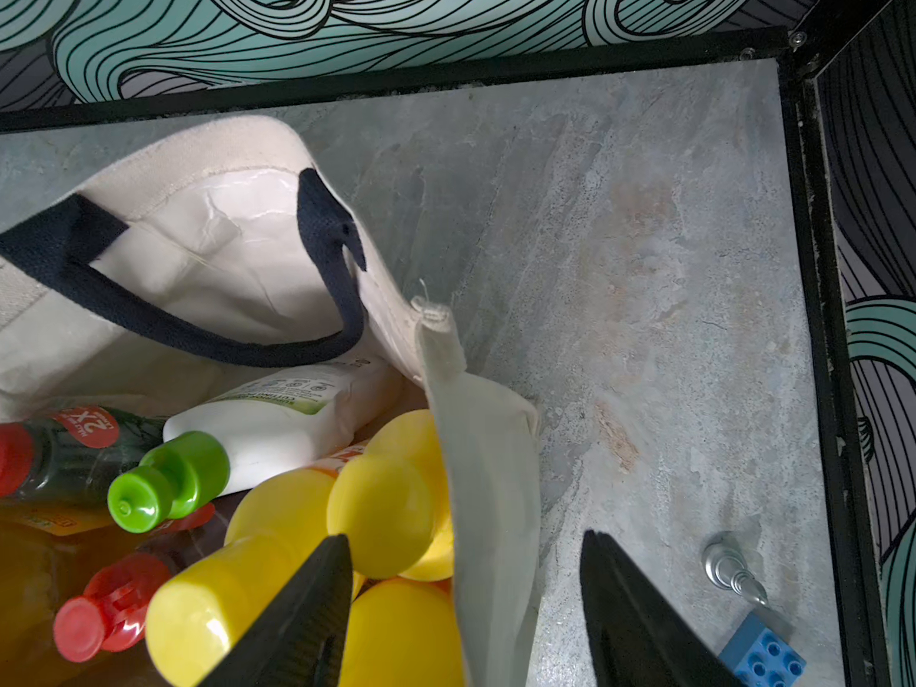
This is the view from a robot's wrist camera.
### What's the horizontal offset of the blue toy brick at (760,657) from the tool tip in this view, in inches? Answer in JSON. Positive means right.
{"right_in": 8.1}

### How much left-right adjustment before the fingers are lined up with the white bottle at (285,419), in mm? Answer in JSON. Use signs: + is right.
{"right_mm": -89}

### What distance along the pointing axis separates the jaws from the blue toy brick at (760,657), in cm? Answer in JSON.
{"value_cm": 9.0}

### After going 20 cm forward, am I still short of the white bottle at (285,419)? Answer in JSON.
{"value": false}

